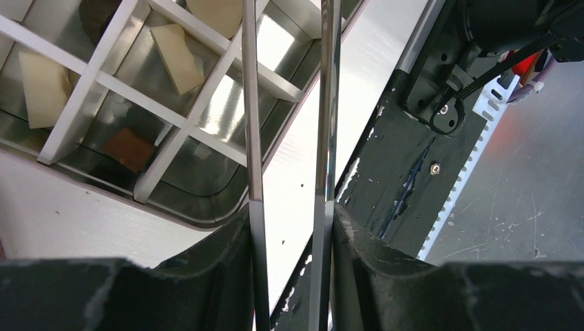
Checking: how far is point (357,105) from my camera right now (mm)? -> Looks like 232 mm.
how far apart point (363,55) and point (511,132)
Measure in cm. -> ~18.8 cm
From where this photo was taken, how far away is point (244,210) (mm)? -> That's 121 mm.
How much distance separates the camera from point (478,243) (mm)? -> I'd say 323 mm.
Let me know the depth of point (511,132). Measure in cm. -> Approximately 29.7 cm.
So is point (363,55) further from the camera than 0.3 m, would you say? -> No.
